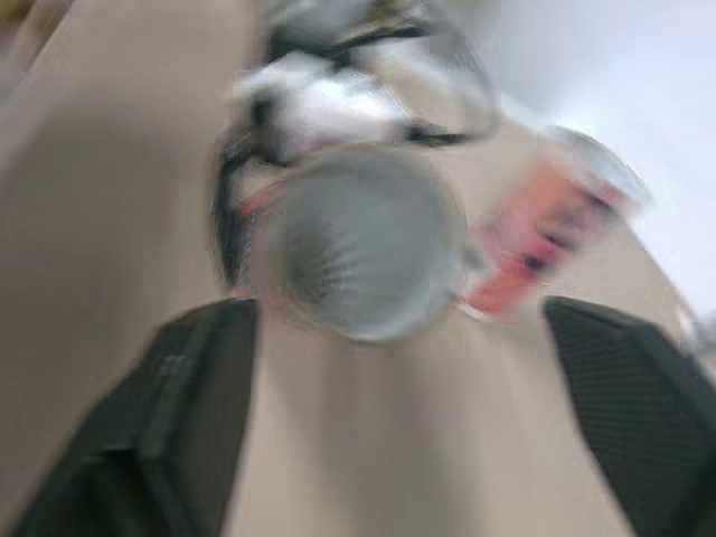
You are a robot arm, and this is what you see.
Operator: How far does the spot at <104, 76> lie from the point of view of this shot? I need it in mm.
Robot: Somewhere near 281mm.
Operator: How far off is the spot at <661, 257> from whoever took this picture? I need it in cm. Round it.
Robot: 65cm.
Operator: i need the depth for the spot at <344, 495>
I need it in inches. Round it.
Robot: 9in.
